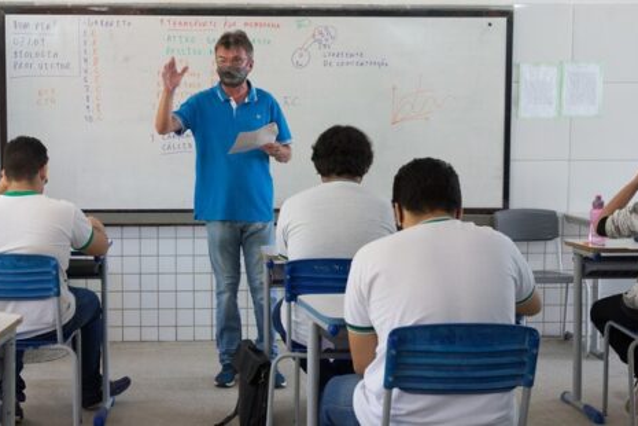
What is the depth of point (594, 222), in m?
4.578
